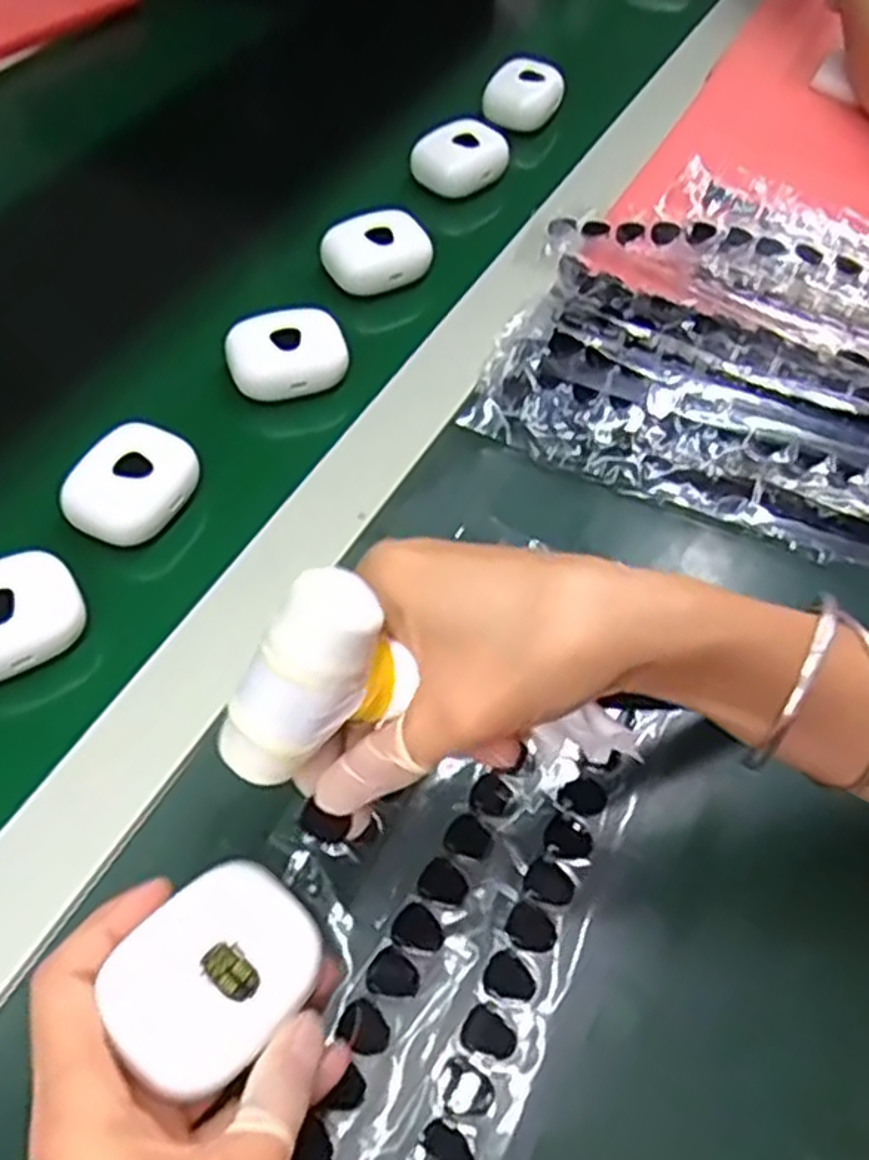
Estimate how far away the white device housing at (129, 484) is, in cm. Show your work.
Endpoints: (173, 433), (87, 536)
Physical size ≈ 6.0 cm
Size in the image = √((173 − 87)² + (536 − 433)²) = 134 px
Focal length ≈ 920 px
Distance from the camera = focal length × physical size ÷ size in the image = 920 × 6.0 ÷ 134 = 41.2 cm
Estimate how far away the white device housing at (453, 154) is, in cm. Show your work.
Endpoints: (409, 159), (509, 159)
Physical size ≈ 6.2 cm
Size in the image = 509 − 409 = 100 px
Distance from the camera = focal length × physical size ÷ size in the image = 920 × 6.2 ÷ 100 = 57.0 cm
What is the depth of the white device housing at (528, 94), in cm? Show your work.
Endpoints: (482, 94), (564, 93)
Physical size ≈ 5.5 cm
Size in the image = √((564 − 482)² + (94 − 93)²) = 82 px
Distance from the camera = focal length × physical size ÷ size in the image = 920 × 5.5 ÷ 82 = 61.7 cm
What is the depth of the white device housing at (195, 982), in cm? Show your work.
Endpoints: (295, 896), (125, 1068)
Physical size ≈ 6.8 cm
Size in the image = √((295 − 125)² + (1068 − 896)²) = 242 px
Distance from the camera = focal length × physical size ÷ size in the image = 920 × 6.8 ÷ 242 = 25.9 cm
